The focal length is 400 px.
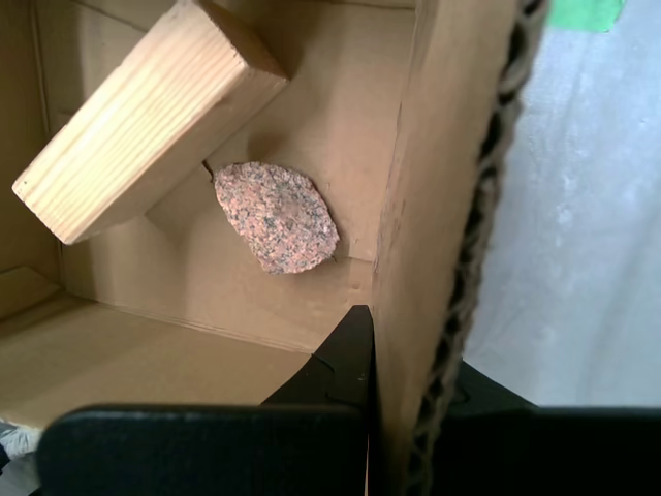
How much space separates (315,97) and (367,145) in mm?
34

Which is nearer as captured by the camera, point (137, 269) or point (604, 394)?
point (604, 394)

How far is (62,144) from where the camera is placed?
170 mm

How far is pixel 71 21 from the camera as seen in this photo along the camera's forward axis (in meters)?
0.20

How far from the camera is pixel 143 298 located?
9.91 inches

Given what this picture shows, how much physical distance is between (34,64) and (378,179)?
196 mm

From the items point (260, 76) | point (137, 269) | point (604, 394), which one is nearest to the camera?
point (260, 76)

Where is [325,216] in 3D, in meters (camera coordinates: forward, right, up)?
(0.191, -0.006, 0.016)

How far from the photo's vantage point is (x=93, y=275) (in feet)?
0.84

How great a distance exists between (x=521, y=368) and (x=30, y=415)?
22.2cm

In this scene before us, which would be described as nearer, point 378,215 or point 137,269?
point 378,215

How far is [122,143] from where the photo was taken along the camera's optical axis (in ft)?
0.54

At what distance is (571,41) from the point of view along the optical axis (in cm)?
16.8

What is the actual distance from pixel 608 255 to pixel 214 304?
0.21 m

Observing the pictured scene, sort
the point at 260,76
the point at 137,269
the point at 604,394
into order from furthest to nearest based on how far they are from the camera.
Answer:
the point at 137,269 → the point at 604,394 → the point at 260,76

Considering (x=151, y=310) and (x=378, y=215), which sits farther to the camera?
(x=151, y=310)

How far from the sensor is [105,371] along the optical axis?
0.20 meters

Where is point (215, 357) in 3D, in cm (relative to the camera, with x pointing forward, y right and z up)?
(22.1, -6.8, -5.9)

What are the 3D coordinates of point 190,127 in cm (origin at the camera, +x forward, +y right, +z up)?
(15.7, -5.8, 4.9)

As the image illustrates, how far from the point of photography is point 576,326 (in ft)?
0.62

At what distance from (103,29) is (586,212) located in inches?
9.87

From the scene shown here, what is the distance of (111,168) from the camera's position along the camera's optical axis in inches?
6.66

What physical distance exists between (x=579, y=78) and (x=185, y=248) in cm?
21.7
